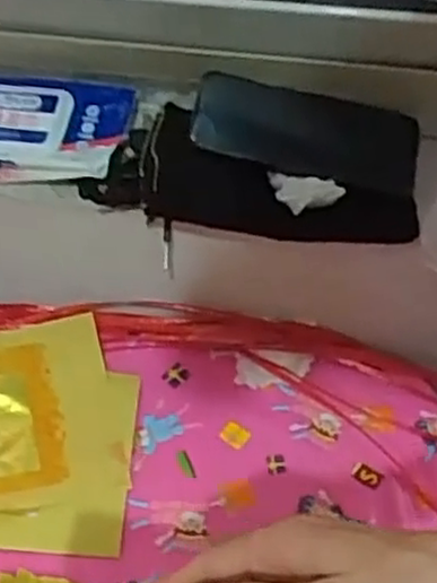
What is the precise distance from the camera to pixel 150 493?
0.625 m

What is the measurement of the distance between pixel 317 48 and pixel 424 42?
0.239ft

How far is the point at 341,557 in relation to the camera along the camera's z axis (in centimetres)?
34.7

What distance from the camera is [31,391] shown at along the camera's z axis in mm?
673

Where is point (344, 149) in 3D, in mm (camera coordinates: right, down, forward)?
(100, -112, 686)

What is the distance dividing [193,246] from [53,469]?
0.203m

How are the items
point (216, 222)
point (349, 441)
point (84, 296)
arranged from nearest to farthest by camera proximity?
point (216, 222) < point (349, 441) < point (84, 296)

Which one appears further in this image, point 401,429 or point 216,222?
point 401,429

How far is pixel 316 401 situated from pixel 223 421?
0.077m

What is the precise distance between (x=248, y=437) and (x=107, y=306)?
0.167 metres

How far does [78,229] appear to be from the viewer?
0.659 meters

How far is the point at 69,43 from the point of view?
65.7 centimetres

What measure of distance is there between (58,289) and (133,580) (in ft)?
0.859

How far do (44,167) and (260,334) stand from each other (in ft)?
0.720

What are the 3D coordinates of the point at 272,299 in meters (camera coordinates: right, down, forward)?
(0.044, 0.007, 0.681)

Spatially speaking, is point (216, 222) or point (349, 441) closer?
point (216, 222)

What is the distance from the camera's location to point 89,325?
2.311 feet

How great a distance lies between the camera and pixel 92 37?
65.0 cm

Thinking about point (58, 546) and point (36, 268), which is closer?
point (58, 546)

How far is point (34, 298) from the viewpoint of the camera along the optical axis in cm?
73.2

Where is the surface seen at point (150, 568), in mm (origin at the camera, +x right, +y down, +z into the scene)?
(-49, 201, 587)

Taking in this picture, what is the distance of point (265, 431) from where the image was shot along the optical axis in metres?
0.654

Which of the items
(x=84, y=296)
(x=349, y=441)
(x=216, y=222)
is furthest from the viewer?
(x=84, y=296)
